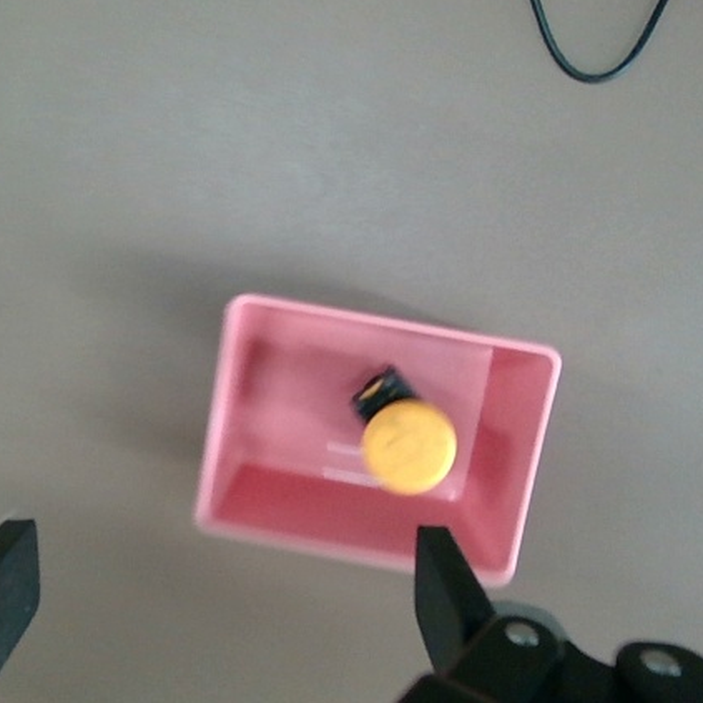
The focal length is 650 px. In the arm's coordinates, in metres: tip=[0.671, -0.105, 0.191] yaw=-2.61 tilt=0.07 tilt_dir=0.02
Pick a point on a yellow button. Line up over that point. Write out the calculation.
Yellow button: at (409, 441)
Where the gripper would land: (273, 387)
Gap right in the image ≈ 0.061 m
Gap up in the image ≈ -0.006 m
Image right, in the arm's axes = (cos(yaw), sin(yaw)) = (cos(-2.61), sin(-2.61)) = (-0.862, -0.507)
Image up, in the arm's axes = (-sin(yaw), cos(yaw)) = (0.507, -0.862)
Move = gap right × image right + gap up × image up = 0.061 × (-0.862, -0.507) + (-0.006) × (0.507, -0.862) = (-0.056, -0.026) m
Target = tip + move = (0.671, -0.105) + (-0.056, -0.026) = (0.615, -0.131) m
Length of the move = √((-0.056)² + (-0.026)²) = 0.062 m
Lined up already (within 0.02 m)? 0.062 ≥ 0.02, so no
